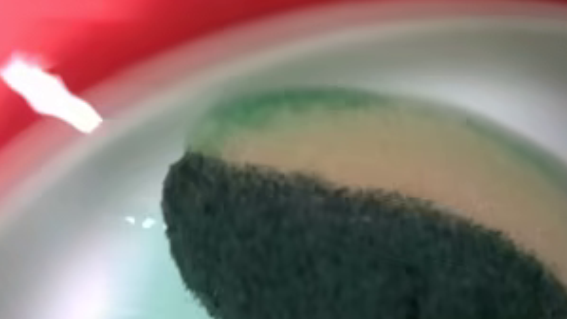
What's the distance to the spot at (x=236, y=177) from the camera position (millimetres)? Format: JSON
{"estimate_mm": 91}
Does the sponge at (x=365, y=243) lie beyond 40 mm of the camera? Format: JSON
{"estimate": true}
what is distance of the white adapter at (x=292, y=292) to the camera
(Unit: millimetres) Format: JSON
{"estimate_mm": null}
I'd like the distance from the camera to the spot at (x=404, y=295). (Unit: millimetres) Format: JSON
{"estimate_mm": 88}
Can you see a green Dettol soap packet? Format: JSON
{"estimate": false}
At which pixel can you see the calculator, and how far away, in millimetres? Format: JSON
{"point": null, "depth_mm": null}
